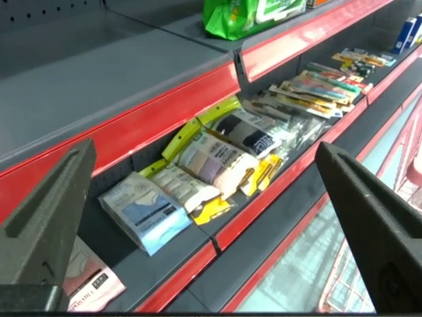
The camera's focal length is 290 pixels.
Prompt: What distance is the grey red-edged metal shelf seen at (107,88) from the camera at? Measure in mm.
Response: 291 mm

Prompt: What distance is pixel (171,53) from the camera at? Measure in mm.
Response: 364 mm

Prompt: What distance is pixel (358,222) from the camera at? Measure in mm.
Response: 103 mm

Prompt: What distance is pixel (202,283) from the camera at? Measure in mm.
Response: 931 mm

